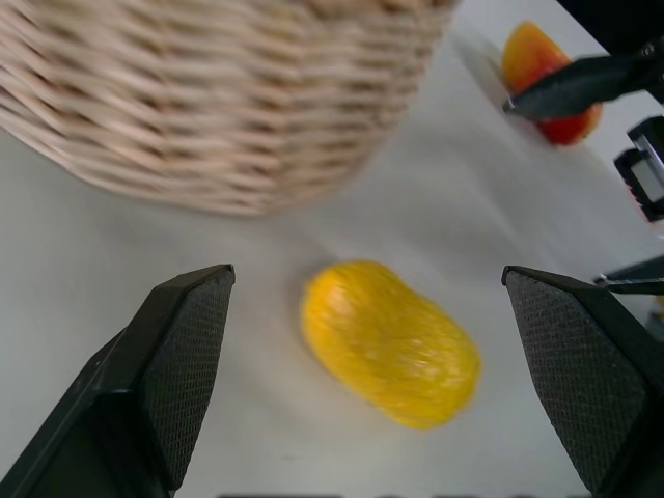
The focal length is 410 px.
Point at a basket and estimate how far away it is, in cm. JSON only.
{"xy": [222, 106], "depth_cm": 12.8}
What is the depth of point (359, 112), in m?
0.15
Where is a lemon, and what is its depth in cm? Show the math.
Location: (384, 339)
Opposite edges: (309, 284), (465, 401)
Size in pixels = sqrt((465 - 309)^2 + (401 - 284)^2) = 195 px
Actual size ≈ 7.2 cm
Distance from the camera = focal length * actual size / size in pixels = 410 * 7.2 / 195 = 15.1 cm
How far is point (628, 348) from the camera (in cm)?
6.3
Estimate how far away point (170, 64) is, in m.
0.12
